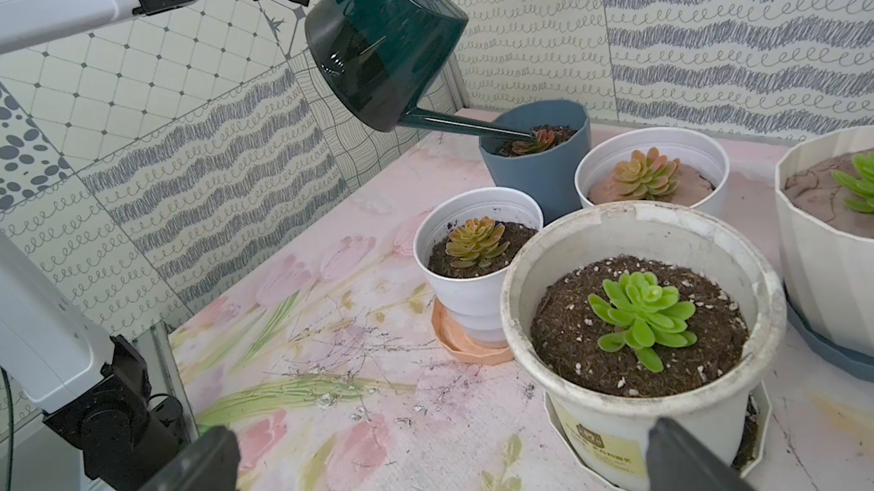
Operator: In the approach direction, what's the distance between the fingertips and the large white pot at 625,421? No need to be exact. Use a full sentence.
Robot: Looking down the gripper's axis, the fingertips are behind the large white pot at 625,421 by 0.10 meters.
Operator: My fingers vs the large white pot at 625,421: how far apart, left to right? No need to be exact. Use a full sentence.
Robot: The off-center distance of the large white pot at 625,421 from the gripper centerline is 0.10 meters to the right.
